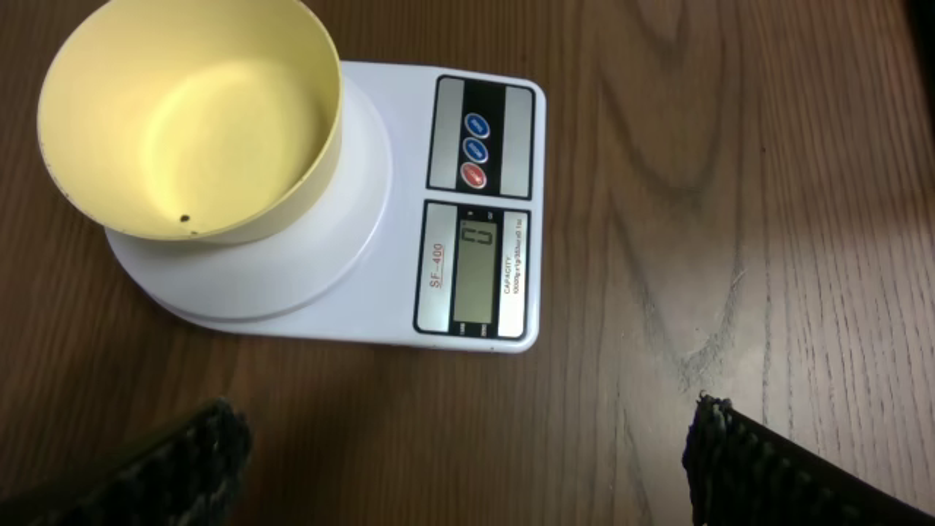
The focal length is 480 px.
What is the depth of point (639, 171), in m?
0.272
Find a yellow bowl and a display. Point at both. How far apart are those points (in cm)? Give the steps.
Yellow bowl: at (190, 101), depth: about 22.9 cm
Display: at (475, 278), depth: about 23.9 cm
Offset across the image: about 16.3 cm
Depth offset = 23.9 - 22.9 = 1.0 cm
Total distance = sqrt(offset across the image^2 + depth offset^2) = sqrt(16.3^2 + 1.0^2) = 16.3 cm
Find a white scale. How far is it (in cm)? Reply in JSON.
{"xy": [403, 268], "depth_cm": 23.6}
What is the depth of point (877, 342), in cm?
24.9
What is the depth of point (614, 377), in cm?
24.5
